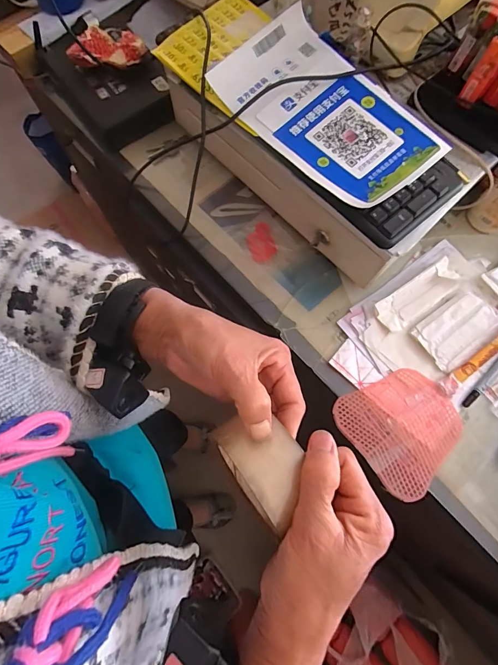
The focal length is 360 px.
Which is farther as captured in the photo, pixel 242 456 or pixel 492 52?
pixel 492 52

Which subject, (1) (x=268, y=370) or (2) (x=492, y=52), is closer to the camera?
(1) (x=268, y=370)

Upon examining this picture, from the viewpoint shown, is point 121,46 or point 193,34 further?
point 121,46

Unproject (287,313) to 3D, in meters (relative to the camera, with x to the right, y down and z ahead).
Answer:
(0.051, -0.028, 0.488)

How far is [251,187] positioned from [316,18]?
23.5cm

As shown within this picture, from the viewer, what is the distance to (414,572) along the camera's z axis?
94.0 cm

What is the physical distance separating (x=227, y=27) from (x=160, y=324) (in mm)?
450

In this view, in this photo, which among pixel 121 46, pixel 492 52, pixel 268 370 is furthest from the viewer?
pixel 121 46

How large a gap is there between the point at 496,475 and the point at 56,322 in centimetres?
50.0

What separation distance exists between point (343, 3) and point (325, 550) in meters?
0.59

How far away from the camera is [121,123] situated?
1.702ft

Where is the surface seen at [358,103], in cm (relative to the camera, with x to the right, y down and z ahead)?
(12.9, -27.3, 40.8)

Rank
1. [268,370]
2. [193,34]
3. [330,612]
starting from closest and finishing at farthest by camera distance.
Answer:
[330,612] < [268,370] < [193,34]

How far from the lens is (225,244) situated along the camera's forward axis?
513 millimetres

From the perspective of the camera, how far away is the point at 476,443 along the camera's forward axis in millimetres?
455

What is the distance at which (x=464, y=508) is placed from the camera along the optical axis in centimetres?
43.8

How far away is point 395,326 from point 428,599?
0.78 meters

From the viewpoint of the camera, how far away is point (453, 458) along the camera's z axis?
44.9 cm

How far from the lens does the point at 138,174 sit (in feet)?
1.73

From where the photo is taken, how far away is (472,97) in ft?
1.33

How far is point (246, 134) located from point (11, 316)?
0.33 m

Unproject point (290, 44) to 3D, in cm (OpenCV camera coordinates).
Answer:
(5.2, -36.1, 41.6)

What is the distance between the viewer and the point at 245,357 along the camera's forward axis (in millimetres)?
245
